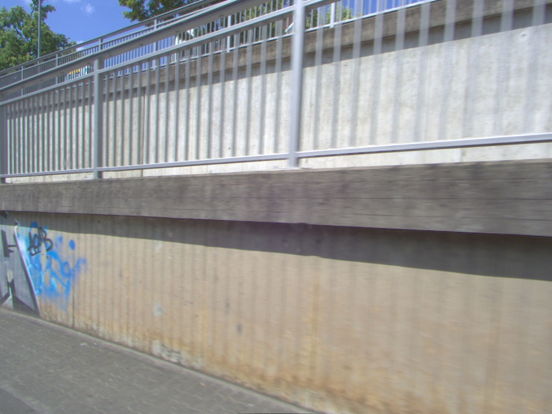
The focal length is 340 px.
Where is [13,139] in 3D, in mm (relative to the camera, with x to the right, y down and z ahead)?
(-3676, -905, 4759)

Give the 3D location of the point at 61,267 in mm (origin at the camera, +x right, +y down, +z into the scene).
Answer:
(-2484, 672, 3901)

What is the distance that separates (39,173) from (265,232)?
3.42 meters

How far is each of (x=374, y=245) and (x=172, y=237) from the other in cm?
174

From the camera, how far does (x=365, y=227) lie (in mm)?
1956

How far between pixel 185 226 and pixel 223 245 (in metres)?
0.44

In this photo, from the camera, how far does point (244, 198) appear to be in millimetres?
2414

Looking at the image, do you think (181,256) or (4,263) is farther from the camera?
(4,263)

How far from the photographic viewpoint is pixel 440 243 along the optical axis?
183cm

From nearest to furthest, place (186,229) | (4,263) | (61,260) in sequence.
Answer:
(186,229) → (61,260) → (4,263)

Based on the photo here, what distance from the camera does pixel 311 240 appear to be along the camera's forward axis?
2241 millimetres

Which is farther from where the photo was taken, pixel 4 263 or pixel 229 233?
pixel 4 263

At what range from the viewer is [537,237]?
1.54 metres

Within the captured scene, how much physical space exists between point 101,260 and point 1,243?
250 centimetres

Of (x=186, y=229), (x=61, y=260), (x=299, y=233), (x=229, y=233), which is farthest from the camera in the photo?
(x=61, y=260)

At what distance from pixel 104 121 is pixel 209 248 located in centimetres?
202

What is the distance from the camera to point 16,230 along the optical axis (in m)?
4.53

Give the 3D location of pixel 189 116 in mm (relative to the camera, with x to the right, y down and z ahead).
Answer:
(-740, -748, 2927)

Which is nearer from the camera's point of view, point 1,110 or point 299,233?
point 299,233

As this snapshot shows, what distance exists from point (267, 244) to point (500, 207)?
1.41 metres

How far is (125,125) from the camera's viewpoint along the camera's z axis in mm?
3409

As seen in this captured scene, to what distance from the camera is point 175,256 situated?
9.51 ft

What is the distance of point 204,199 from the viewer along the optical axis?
261 cm
